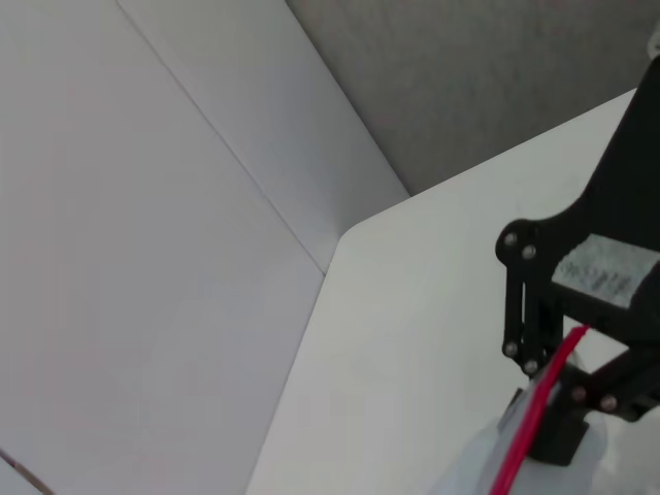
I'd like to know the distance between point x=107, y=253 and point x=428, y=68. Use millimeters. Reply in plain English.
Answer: 599 millimetres or so.
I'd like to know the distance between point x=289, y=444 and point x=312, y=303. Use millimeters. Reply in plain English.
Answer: 209 millimetres or so.
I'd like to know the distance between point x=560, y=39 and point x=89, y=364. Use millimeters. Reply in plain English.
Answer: 732 millimetres or so.
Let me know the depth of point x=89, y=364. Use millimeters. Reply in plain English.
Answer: It's roughly 426 millimetres from the lens.
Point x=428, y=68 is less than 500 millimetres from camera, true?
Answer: no
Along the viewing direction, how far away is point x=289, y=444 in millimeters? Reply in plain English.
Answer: Estimated at 495 millimetres.
